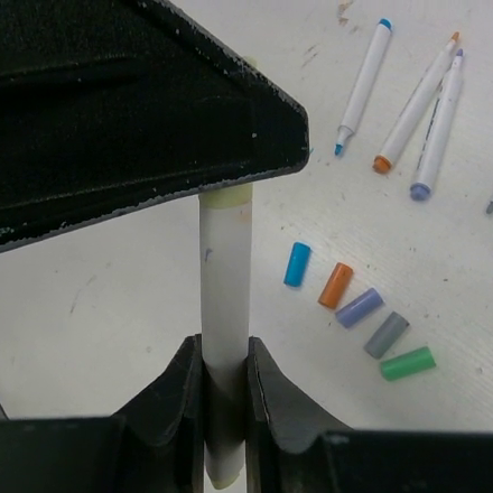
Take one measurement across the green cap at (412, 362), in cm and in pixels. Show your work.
Actual size ≈ 3.1 cm
Edge pixels: (381, 373), (431, 356)
Size in pixels = sqrt((431 - 381)^2 + (373 - 356)^2) = 53 px
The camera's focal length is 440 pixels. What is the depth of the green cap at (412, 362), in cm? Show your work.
Depth = focal length * actual size / size in pixels = 440 * 3.1 / 53 = 25.7 cm
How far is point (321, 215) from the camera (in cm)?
32.1
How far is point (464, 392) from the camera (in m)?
0.254
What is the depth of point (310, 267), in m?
0.315
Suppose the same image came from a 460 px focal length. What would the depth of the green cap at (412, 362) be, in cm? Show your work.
Depth = focal length * actual size / size in pixels = 460 * 3.1 / 53 = 26.9 cm
